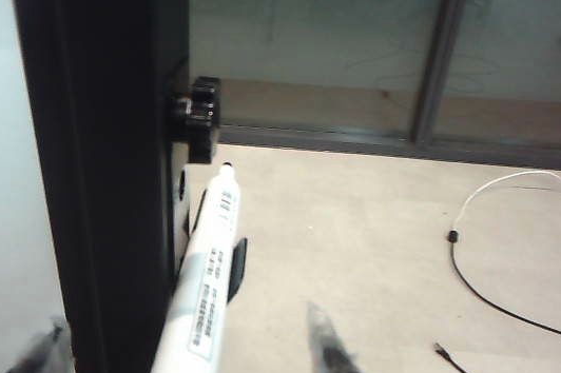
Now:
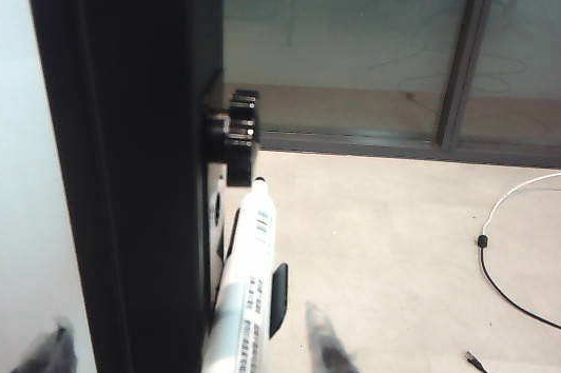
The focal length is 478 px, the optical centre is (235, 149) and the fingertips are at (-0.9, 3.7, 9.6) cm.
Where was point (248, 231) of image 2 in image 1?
[212, 209]
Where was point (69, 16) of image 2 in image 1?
[50, 6]
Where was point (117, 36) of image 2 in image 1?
[93, 25]
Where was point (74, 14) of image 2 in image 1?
[54, 4]
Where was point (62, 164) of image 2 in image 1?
[41, 155]
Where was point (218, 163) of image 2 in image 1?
[181, 143]
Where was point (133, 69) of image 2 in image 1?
[107, 55]
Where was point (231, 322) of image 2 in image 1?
[192, 286]
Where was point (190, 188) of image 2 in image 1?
[156, 163]
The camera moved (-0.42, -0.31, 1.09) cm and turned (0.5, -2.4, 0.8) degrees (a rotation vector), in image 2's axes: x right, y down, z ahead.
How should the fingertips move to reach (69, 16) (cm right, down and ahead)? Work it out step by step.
Same point in image 1: (50, 6)
Lens distortion: small
Corrected for the turn = (50, 6) rotated by (-0.5, 2.4, -0.8) degrees = (71, 15)
Disparity in x = 71 - 69 = 2 px, too small to triangulate
Depth by eye ≈ 8.4 cm
Right of the camera = (x - centre x) × depth / focal length = (69 - 235) × 8.4 / 478 = -2.9 cm
Down from the camera = (y - centre y) × depth / focal length = (16 - 149) × 8.4 / 478 = -2.3 cm
Offset = (right, down, depth) - fingertips = (-2.9, -2.3, 8.4) - (-0.9, 3.7, 9.6) = (-2.0, -6.0, -1.2) cm
Between the fingers? no
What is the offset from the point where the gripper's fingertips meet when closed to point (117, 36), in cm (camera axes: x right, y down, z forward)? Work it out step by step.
Same point in image 1: (93, 25)
Lens distortion: small
Corrected for the turn = (93, 25) rotated by (-0.5, 2.4, -0.8) degrees = (113, 33)
Disparity in x = 113 - 117 = -4 px, too small to triangulate
Depth by eye ≈ 8.0 cm
Right of the camera = (x - centre x) × depth / focal length = (117 - 235) × 8.0 / 478 = -2.0 cm
Down from the camera = (y - centre y) × depth / focal length = (36 - 149) × 8.0 / 478 = -1.9 cm
Offset = (right, down, depth) - fingertips = (-2.0, -1.9, 8.0) - (-0.9, 3.7, 9.6) = (-1.1, -5.6, -1.6) cm
Between the fingers? no
